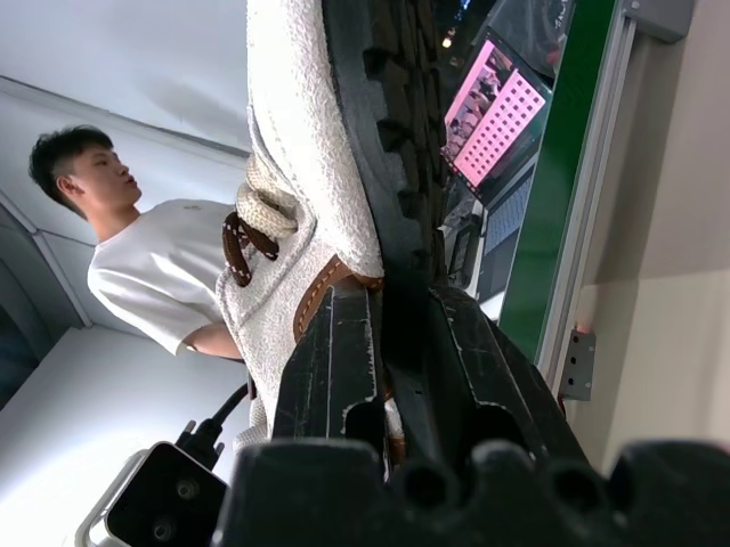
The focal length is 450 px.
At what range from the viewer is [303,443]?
0.057 metres

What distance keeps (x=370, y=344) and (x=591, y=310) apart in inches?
16.42

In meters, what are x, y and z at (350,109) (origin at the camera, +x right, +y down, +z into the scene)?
(-0.002, -0.029, 0.082)

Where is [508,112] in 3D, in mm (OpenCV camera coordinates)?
(278, -296, 842)

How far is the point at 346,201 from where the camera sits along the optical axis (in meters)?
0.085

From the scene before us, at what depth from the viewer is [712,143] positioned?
1.141 feet

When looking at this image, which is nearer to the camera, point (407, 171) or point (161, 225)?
point (407, 171)

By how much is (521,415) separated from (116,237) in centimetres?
129.9

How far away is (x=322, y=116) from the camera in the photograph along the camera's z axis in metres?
0.083

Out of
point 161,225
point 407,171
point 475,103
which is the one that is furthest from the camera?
point 161,225

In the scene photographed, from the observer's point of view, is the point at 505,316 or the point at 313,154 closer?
the point at 313,154

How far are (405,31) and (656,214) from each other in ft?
1.248

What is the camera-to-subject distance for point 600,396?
1.252 feet

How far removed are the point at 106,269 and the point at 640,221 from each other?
45.29 inches

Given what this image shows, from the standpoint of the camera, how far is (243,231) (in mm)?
141

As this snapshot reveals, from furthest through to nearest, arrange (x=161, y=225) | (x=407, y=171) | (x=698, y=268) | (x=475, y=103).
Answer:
(x=161, y=225) > (x=475, y=103) > (x=698, y=268) > (x=407, y=171)

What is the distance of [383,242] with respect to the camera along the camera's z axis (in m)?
0.087

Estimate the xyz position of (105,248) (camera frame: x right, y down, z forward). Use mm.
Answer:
(-660, -55, 1161)

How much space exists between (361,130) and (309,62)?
0.015m

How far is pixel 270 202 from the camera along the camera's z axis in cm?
13.1

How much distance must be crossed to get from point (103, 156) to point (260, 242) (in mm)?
1272

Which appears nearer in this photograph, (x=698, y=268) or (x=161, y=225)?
(x=698, y=268)

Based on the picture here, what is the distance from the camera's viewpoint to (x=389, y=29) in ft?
0.263
